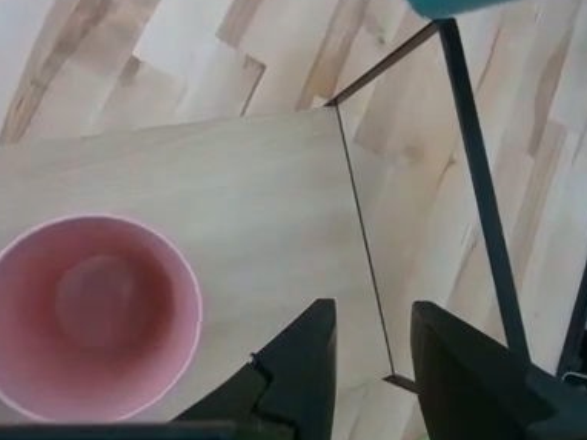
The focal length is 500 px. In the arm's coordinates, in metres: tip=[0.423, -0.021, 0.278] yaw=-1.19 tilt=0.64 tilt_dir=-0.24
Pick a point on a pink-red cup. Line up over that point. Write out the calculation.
Pink-red cup: at (86, 317)
Spot straight below the gripper: (205, 316)
Gap right in the picture ≈ -0.067 m
Gap up in the picture ≈ -0.001 m
Picture right, in the arm's axes = (cos(yaw), sin(yaw)) = (cos(-1.19), sin(-1.19)) = (0.372, -0.928)
Picture up, in the arm's axes = (-sin(yaw), cos(yaw)) = (0.928, 0.372)
Move = gap right · picture right + gap up · picture up = -0.067 · (0.372, -0.928) + (-0.001) · (0.928, 0.372) = (-0.026, 0.062) m
New position = tip + move = (0.423, -0.021) + (-0.026, 0.062) = (0.397, 0.041) m
Length of the move = √((-0.026)² + 0.062²) = 0.067 m
Lined up already (within 0.02 m)? 0.067 ≥ 0.02, so no
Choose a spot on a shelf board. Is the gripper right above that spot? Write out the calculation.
Shelf board: at (218, 168)
Spot straight below the gripper: (205, 316)
Gap right in the picture ≈ 0.004 m
Gap up in the picture ≈ 0.094 m
Picture right, in the arm's axes = (cos(yaw), sin(yaw)) = (cos(-1.19), sin(-1.19)) = (0.372, -0.928)
Picture up, in the arm's axes = (-sin(yaw), cos(yaw)) = (0.928, 0.372)
Move = gap right · picture right + gap up · picture up = 0.004 · (0.372, -0.928) + 0.094 · (0.928, 0.372) = (0.089, 0.031) m
New position = tip + move = (0.423, -0.021) + (0.089, 0.031) = (0.512, 0.010) m
Length of the move = √(0.089² + 0.031²) = 0.094 m
Lined up (within 0.02 m)? 0.094 ≥ 0.02, so no
